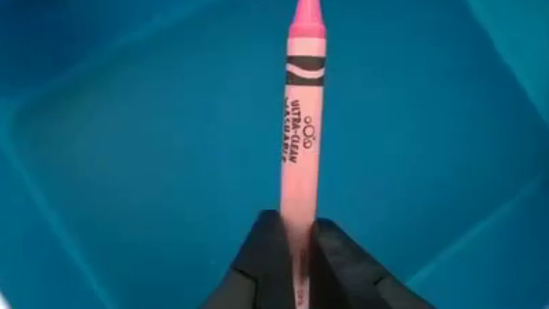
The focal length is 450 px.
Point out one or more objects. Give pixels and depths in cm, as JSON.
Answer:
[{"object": "pink crayon", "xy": [298, 105], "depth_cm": 9.5}]

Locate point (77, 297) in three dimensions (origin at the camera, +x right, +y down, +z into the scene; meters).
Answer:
(-0.075, 0.055, 0.165)

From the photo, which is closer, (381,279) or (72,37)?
(381,279)

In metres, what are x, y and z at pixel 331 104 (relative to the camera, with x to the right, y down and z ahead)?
(0.027, -0.024, 0.212)

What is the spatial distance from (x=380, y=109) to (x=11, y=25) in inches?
6.17

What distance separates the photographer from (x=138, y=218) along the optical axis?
187 mm

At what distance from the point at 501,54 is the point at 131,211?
0.642 ft

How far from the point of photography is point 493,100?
8.86 inches

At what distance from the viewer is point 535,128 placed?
225 mm

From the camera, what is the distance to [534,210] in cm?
21.5

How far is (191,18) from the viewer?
206 millimetres

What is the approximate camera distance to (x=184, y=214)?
0.191 meters

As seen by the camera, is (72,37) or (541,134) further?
(541,134)

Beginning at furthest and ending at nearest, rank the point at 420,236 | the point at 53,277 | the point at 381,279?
1. the point at 420,236
2. the point at 53,277
3. the point at 381,279

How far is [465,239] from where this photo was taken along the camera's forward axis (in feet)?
0.686

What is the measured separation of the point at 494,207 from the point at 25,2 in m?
0.212

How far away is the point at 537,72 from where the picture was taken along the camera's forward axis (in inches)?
9.08

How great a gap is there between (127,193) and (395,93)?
5.25 inches
